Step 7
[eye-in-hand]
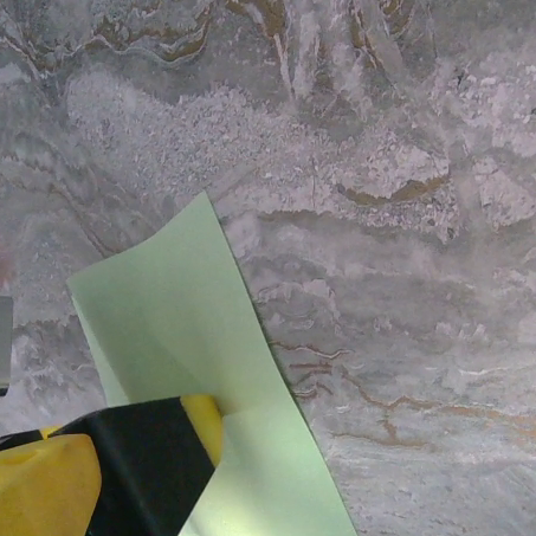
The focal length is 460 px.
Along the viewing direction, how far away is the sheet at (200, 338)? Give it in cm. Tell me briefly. It's about 23.2 cm away.
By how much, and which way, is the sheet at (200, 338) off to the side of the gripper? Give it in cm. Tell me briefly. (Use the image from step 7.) It's 6.0 cm to the left.
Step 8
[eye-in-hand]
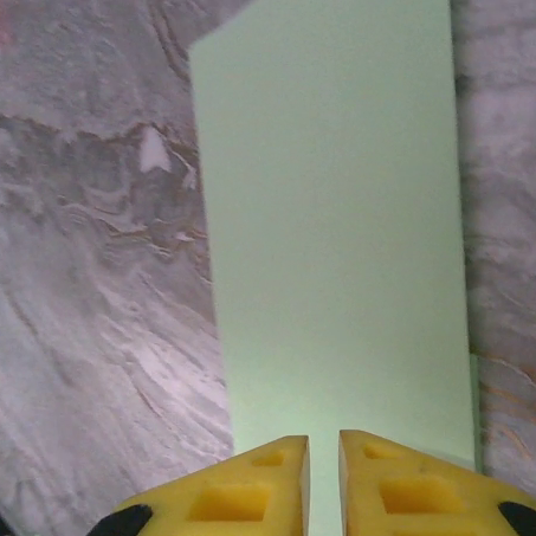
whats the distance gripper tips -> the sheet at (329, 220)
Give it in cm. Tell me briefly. Around 6.5 cm to the sheet at (329, 220).
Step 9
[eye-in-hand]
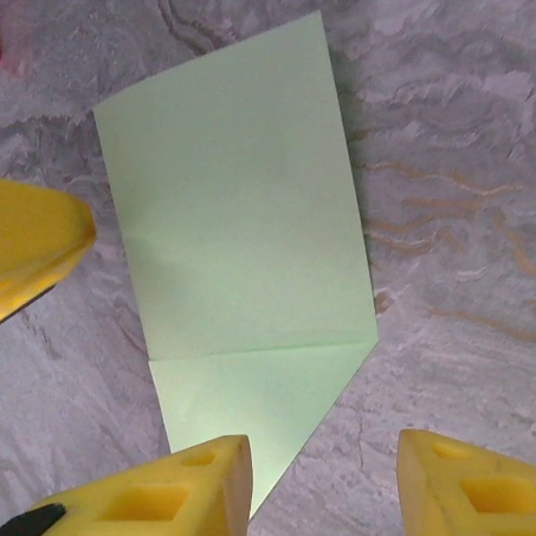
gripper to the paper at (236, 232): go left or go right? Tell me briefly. Going by the photo, left.
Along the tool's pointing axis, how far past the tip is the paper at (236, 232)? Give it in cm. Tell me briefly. Roughly 9.1 cm.
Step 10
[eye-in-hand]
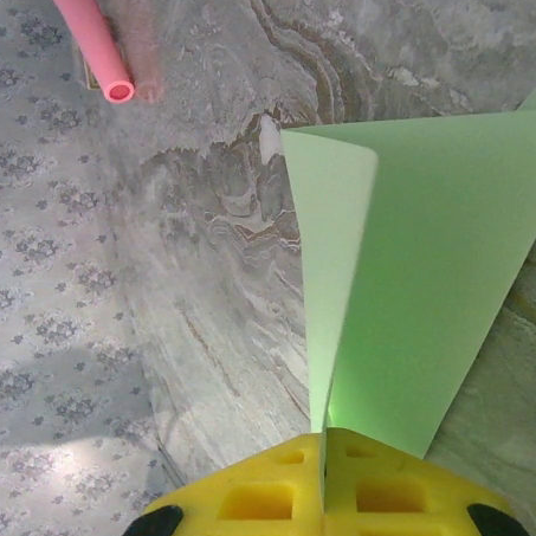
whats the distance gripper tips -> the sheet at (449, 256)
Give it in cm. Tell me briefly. Roughly 4.8 cm.
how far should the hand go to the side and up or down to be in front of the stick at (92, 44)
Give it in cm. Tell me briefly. Slide 16.8 cm to the left and 8.5 cm up.
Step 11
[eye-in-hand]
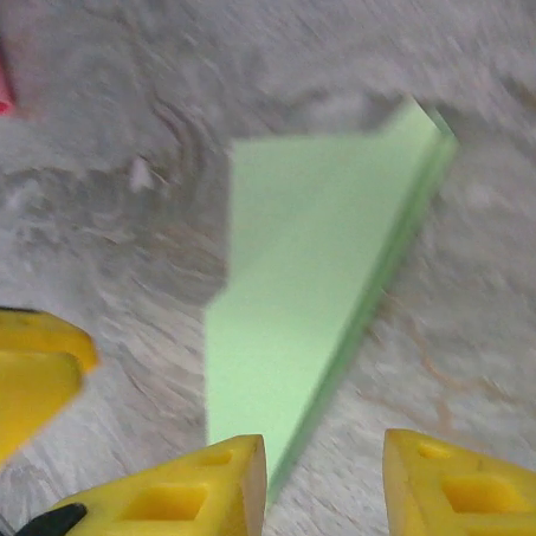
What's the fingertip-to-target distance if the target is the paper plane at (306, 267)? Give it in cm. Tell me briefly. I estimate 8.0 cm.
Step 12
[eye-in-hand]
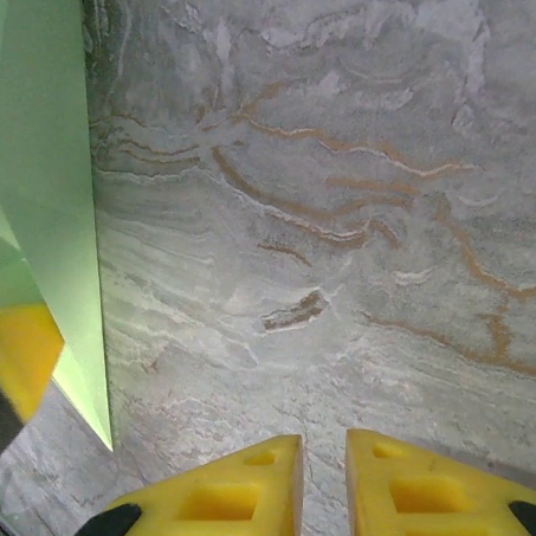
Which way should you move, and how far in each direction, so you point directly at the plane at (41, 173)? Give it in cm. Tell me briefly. Adjust 9.5 cm to the left and 3.8 cm up.
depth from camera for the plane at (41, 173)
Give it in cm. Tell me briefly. Depth: 15.5 cm.
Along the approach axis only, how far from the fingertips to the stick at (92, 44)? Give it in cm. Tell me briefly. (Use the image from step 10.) 31.2 cm.
